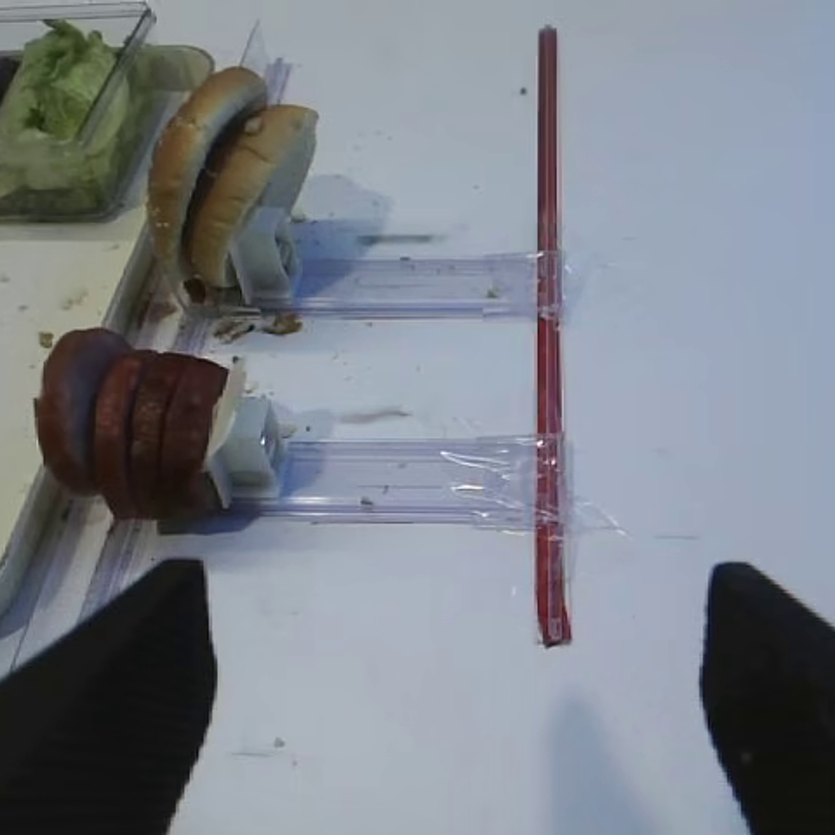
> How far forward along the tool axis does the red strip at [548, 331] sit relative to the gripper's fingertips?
around 9.5 in
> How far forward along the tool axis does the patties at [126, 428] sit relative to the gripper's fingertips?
around 5.9 in
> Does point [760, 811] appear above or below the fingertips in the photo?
below
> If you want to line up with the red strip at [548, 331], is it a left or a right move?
right
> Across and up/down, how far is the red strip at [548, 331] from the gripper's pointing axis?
1.6 in to the right; 1.3 in down
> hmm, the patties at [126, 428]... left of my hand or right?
left
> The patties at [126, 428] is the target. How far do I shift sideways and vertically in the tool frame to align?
4.1 in to the left; 1.4 in down
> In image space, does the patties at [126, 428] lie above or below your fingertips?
above
